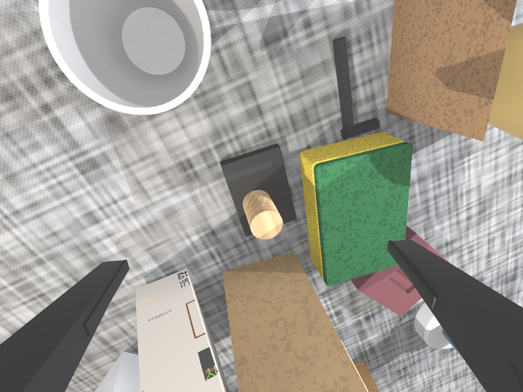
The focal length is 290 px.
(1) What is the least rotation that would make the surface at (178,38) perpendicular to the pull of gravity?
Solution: Approx. 0°.
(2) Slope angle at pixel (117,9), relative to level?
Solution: Approx. 79°.
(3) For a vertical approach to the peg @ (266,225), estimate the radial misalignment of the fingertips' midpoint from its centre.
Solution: Approx. 40 mm.
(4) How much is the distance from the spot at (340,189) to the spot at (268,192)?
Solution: Approx. 54 mm.
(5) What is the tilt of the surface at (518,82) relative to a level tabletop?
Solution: Approx. 80°.
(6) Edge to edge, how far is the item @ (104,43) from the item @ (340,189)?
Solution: Approx. 94 mm.
